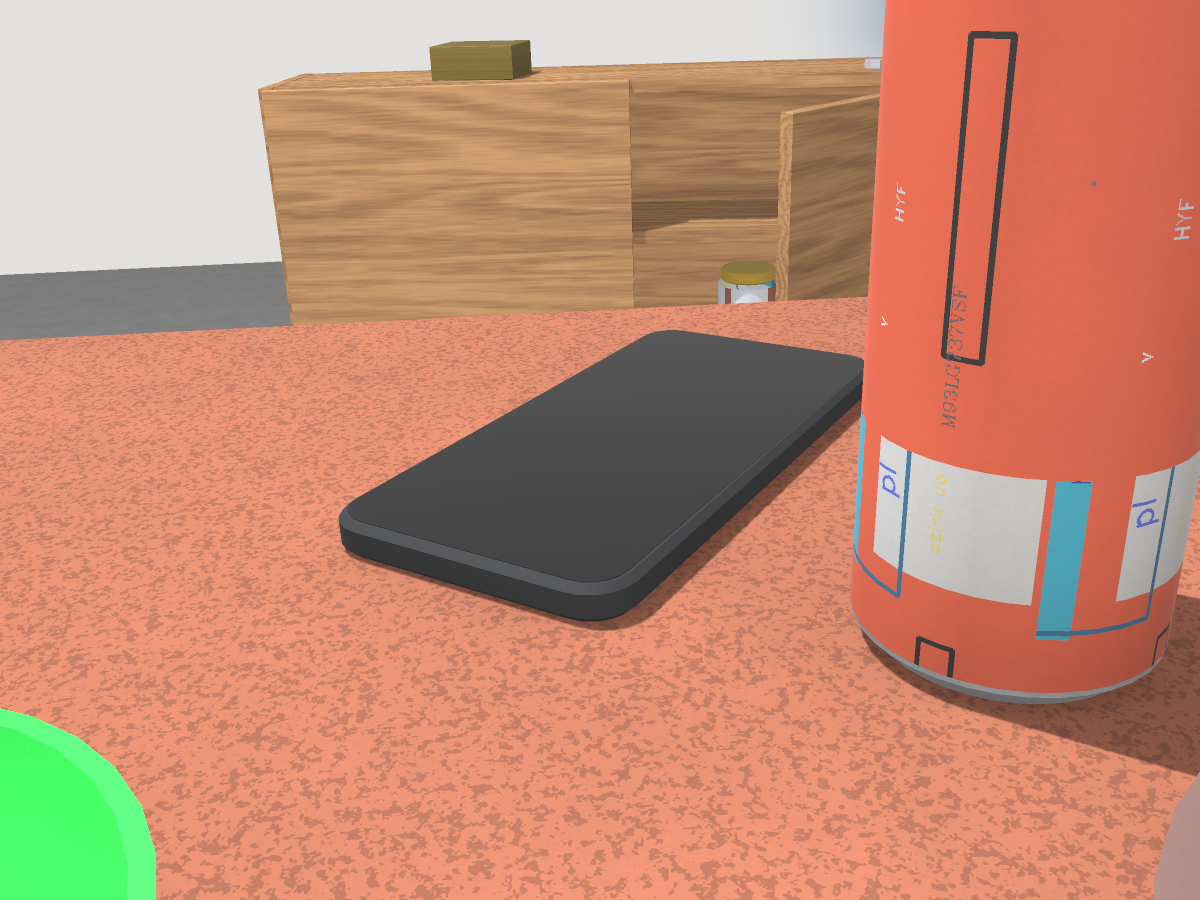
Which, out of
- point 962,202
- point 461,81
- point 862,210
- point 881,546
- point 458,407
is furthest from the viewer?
point 461,81

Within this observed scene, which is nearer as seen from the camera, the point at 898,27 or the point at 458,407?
the point at 898,27

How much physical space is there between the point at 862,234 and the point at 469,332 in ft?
2.88

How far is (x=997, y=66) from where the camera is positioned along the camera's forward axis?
15.1cm

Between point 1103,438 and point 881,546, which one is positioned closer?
point 1103,438

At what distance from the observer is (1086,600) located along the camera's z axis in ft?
0.58

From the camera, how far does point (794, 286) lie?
1.12 metres

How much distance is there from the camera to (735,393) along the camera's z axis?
0.30 m

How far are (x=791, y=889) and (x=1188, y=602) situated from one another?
10.8cm

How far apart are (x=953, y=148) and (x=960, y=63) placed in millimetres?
11

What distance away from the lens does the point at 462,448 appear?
0.27 m

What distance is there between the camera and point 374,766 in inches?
7.05

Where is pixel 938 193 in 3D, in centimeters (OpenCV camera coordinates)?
(4.7, -3.6, 16.3)

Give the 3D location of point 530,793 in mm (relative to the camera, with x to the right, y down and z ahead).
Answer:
(-10, 51, 172)

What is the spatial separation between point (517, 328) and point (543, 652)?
0.639 ft

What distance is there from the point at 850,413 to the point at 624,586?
0.382 ft

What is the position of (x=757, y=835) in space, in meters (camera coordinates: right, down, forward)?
(0.022, 0.054, 0.162)

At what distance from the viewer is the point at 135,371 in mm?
357

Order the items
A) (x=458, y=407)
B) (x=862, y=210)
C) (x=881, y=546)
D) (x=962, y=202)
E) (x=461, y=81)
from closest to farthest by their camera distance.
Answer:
(x=962, y=202) → (x=881, y=546) → (x=458, y=407) → (x=862, y=210) → (x=461, y=81)

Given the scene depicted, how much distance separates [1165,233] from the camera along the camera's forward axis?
15.4 centimetres

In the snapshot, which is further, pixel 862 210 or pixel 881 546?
pixel 862 210

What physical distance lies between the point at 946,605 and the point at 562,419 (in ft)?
0.41

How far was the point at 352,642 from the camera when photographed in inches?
8.33
